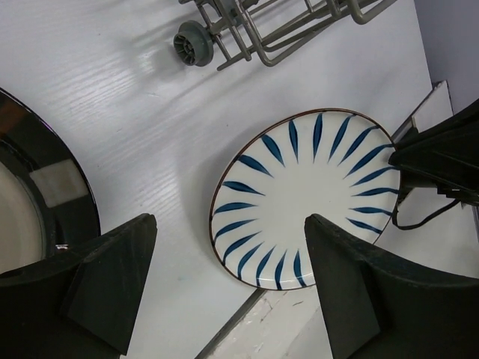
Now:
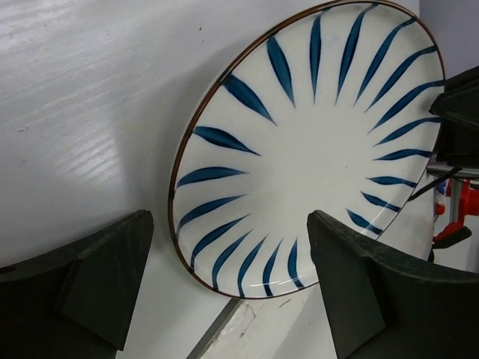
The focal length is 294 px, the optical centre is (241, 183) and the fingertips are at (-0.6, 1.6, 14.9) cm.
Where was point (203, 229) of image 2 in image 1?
[231, 239]
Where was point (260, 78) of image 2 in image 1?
[260, 154]
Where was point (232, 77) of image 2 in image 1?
[243, 155]
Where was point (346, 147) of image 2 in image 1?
[324, 188]
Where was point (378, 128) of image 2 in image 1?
[351, 174]
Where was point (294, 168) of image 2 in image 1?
[287, 203]
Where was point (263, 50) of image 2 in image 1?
[260, 140]
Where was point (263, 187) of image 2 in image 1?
[269, 214]
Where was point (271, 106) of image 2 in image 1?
[269, 167]
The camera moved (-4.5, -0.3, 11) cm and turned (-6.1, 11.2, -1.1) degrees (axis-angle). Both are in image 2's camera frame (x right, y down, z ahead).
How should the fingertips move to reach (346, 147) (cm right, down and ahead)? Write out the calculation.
Match in image 1: (324, 188)
Lens distortion: small
Corrected for the turn = (324, 188) rotated by (6.1, -11.2, 1.1) degrees = (265, 158)
Shift in x = 265 − 346 = -81 px
Pixels from centre = 265 − 241 = 24 px
Depth = (focal length × move right − pixels from centre × move ahead) ÷ shift = (294 × (-4.5) − 24 × 11) ÷ (-81) = (-1323 − 264) ÷ (-81) = -1587 ÷ (-81) = 19.6 cm
Right of the camera = (x − centre x) × depth ÷ focal length = (346 − 241) × 19.6 ÷ 294 = 7.0 cm
Down from the camera = (y − centre y) × depth ÷ focal length = (147 − 183) × 19.6 ÷ 294 = -2.4 cm
From the fingertips = (right, down, depth) − fingertips = (7.0, -2.4, 19.6) − (-0.6, 1.6, 14.9) = (7.6, -4.0, 4.7) cm
Between the fingers? no
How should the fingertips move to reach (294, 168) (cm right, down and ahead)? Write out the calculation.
Match in image 1: (287, 203)
Lens distortion: small
Corrected for the turn = (287, 203) rotated by (6.1, -11.2, 1.1) degrees = (229, 172)
Shift in x = 229 − 294 = -65 px
Pixels from centre = 229 − 241 = -12 px
Depth = (focal length × move right − pixels from centre × move ahead) ÷ shift = (294 × (-4.5) − (-12) × 11) ÷ (-65) = (-1323 − (-132)) ÷ (-65) = -1191 ÷ (-65) = 18.3 cm
Right of the camera = (x − centre x) × depth ÷ focal length = (294 − 241) × 18.3 ÷ 294 = 3.3 cm
Down from the camera = (y − centre y) × depth ÷ focal length = (168 − 183) × 18.3 ÷ 294 = -0.9 cm
From the fingertips = (right, down, depth) − fingertips = (3.3, -0.9, 18.3) − (-0.6, 1.6, 14.9) = (3.9, -2.5, 3.4) cm
Between the fingers? no
